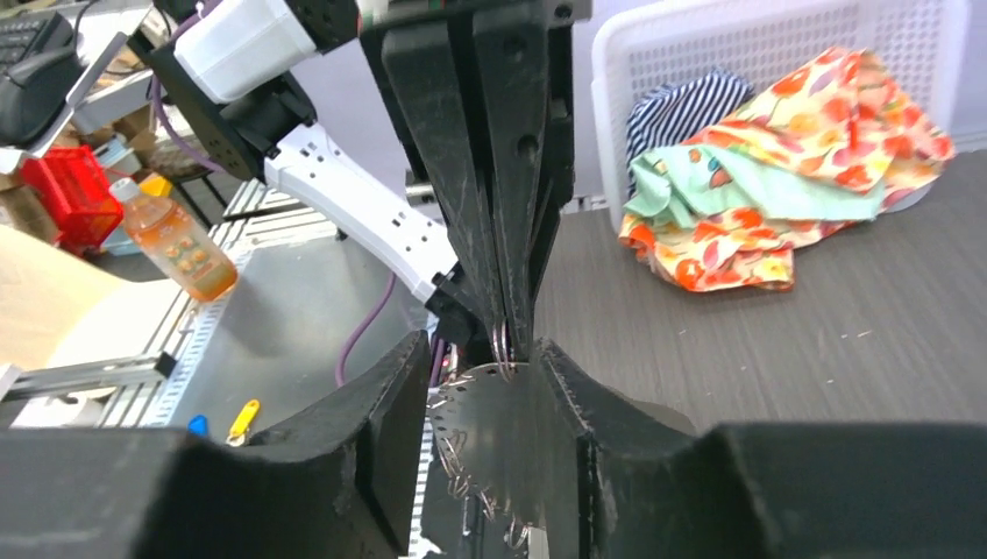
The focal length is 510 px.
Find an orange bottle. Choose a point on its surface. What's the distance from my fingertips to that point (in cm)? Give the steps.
Where the fingertips would meet: at (477, 347), depth ≈ 14.9 cm
Orange bottle: at (172, 239), depth ≈ 68.4 cm
Forward = object depth − fingertip depth = 68.4 − 14.9 = 53.5 cm
Right of the fingertips ≈ -42.8 cm
Down from the fingertips ≈ -8.2 cm
Total distance = √(forward² + right² + down²) = √(53.5² + (-42.8)² + (-8.2)²) = 69.0 cm
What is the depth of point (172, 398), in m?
0.661
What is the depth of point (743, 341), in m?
0.512
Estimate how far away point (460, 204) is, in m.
0.183
